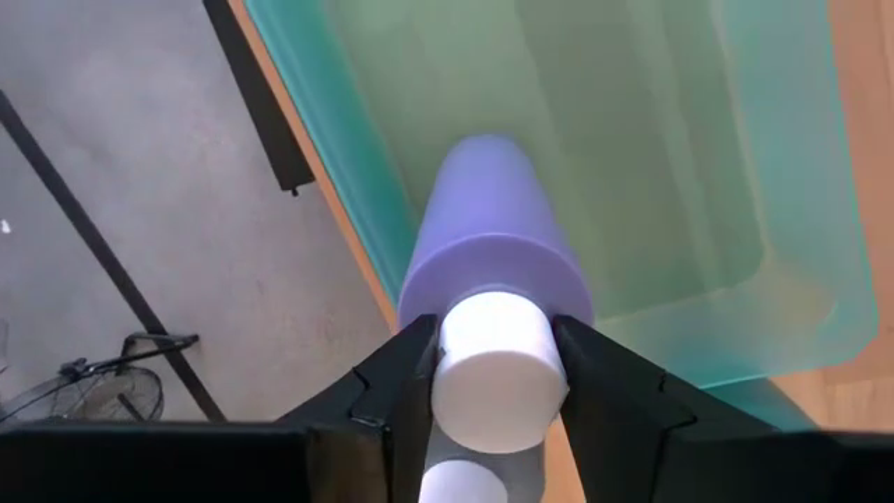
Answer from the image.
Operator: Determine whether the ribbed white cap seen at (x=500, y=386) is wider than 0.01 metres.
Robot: Yep.
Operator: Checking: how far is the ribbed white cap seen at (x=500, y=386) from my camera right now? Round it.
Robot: Approx. 0.09 metres.
